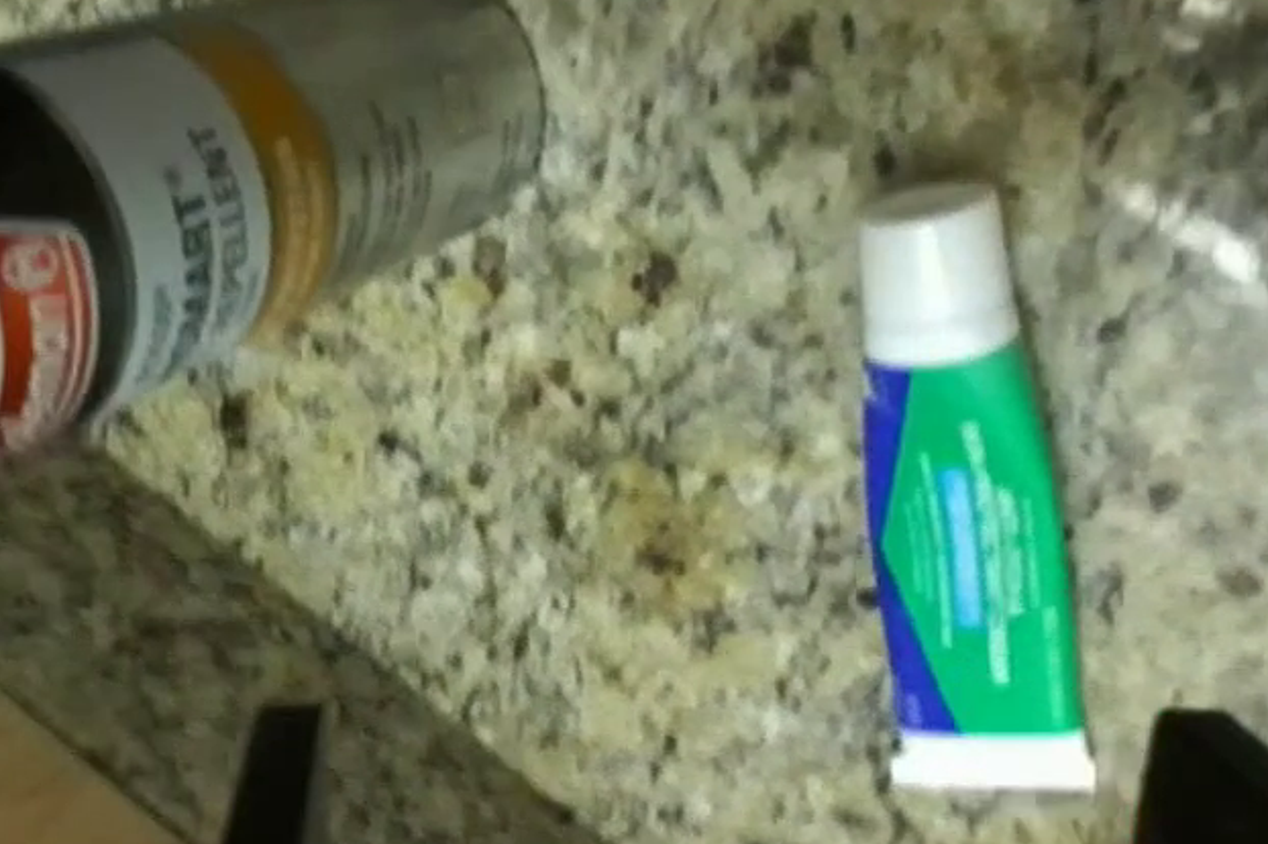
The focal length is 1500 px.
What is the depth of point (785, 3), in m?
0.256
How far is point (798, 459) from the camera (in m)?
0.289
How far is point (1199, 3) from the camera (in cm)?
22.8
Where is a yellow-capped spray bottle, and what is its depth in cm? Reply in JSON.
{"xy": [60, 249], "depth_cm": 17.3}
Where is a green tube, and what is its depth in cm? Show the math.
Position in the image: (975, 531)
Edge pixels: (865, 502), (1056, 483)
Apparent size = sqrt((1056 - 865)^2 + (502 - 483)^2) = 192 px
Real size ≈ 3.2 cm
Distance = focal length * real size / apparent size = 1500 * 3.2 / 192 = 25.0 cm
